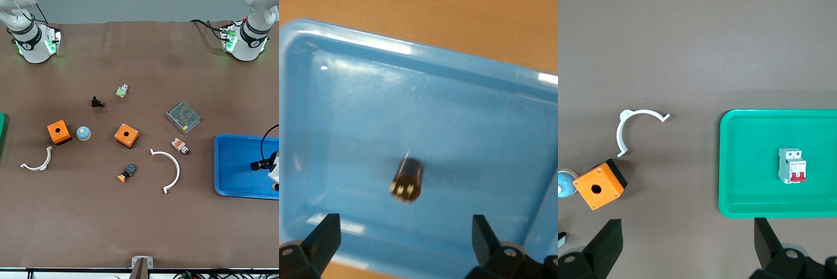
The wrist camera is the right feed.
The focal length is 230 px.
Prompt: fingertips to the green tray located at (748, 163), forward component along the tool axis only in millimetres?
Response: Roughly 372 mm.

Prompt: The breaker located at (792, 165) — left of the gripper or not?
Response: No.

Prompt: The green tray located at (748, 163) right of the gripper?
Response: Yes.

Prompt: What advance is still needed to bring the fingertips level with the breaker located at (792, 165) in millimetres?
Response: Roughly 306 mm.

